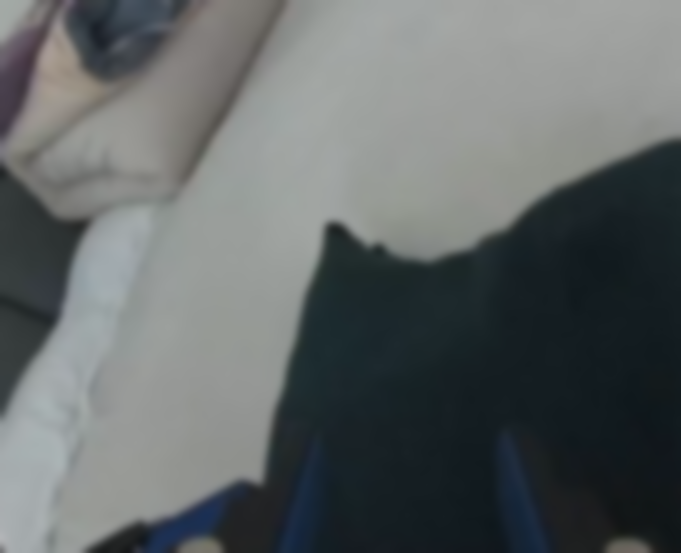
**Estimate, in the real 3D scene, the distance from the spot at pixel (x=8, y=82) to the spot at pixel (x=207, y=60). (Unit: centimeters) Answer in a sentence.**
Measured in 3D, the distance from the spot at pixel (x=8, y=82) to the spot at pixel (x=207, y=60) is 44.7 centimetres.

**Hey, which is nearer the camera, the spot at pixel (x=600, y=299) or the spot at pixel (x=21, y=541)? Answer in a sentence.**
Comparing the spot at pixel (x=600, y=299) and the spot at pixel (x=21, y=541), the smaller distance from the camera belongs to the spot at pixel (x=600, y=299).

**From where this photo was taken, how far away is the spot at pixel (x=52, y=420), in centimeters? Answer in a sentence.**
The distance from the camera to the spot at pixel (x=52, y=420) comes out to 104.7 centimetres.

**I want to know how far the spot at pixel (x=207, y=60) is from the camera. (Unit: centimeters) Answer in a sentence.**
The depth at the spot at pixel (x=207, y=60) is 122.6 centimetres.

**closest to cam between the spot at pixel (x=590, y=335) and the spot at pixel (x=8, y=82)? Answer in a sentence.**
Looking at the spot at pixel (x=590, y=335) and the spot at pixel (x=8, y=82), what sits nearer the lens is the spot at pixel (x=590, y=335).

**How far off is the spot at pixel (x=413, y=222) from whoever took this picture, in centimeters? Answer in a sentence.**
The spot at pixel (x=413, y=222) appears at a camera distance of 36.0 centimetres.

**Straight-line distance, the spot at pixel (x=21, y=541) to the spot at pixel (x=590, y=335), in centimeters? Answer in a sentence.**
The actual distance between the spot at pixel (x=21, y=541) and the spot at pixel (x=590, y=335) is close to 105.9 centimetres.

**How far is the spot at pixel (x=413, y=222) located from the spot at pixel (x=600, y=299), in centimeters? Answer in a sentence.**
Measured point to point, the spot at pixel (x=413, y=222) and the spot at pixel (x=600, y=299) are 19.2 centimetres apart.

